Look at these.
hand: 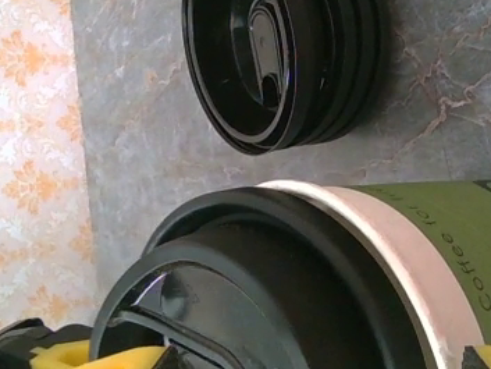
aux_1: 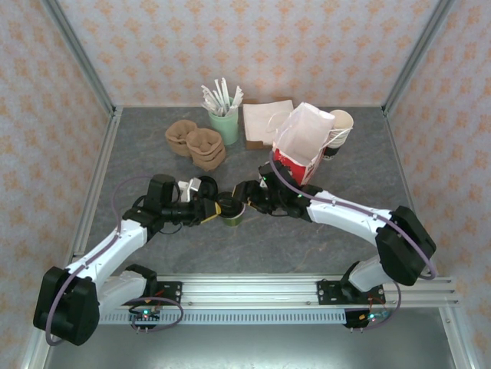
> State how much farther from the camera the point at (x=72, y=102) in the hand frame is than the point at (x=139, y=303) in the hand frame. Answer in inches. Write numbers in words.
Twenty inches
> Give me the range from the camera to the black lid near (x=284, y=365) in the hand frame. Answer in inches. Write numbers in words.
Four inches
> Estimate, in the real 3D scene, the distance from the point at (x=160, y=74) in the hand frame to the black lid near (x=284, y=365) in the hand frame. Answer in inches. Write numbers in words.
Thirteen inches
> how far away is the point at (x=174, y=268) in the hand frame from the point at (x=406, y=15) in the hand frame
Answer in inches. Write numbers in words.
Six inches
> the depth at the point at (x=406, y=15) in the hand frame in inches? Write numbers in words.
Nine inches
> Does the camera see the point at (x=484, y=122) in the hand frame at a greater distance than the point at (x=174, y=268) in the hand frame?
Yep
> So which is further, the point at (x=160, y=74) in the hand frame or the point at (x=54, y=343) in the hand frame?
The point at (x=160, y=74) in the hand frame
